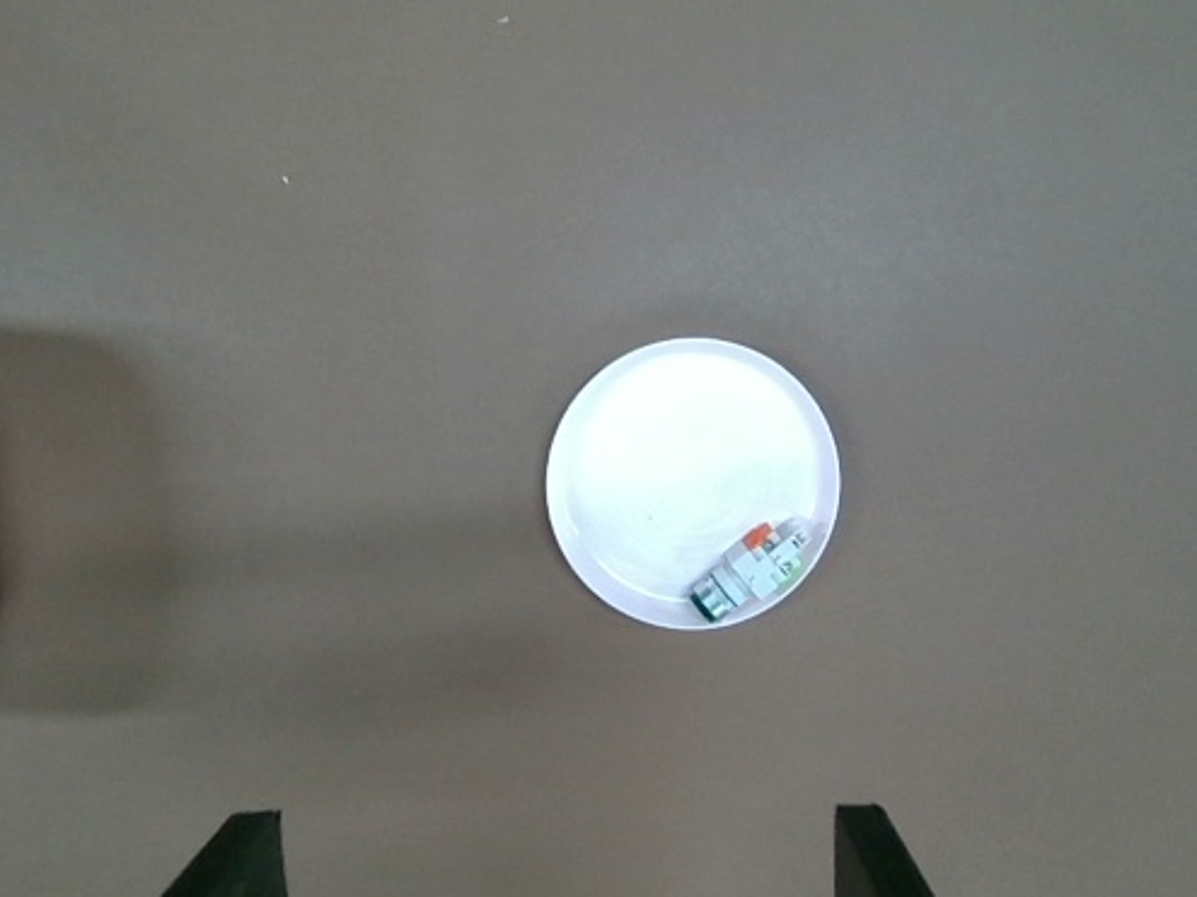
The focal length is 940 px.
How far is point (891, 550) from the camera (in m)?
0.607
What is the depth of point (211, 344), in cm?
59.6
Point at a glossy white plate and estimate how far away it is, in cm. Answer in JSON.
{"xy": [651, 482], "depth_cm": 60.1}
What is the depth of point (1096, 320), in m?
0.589
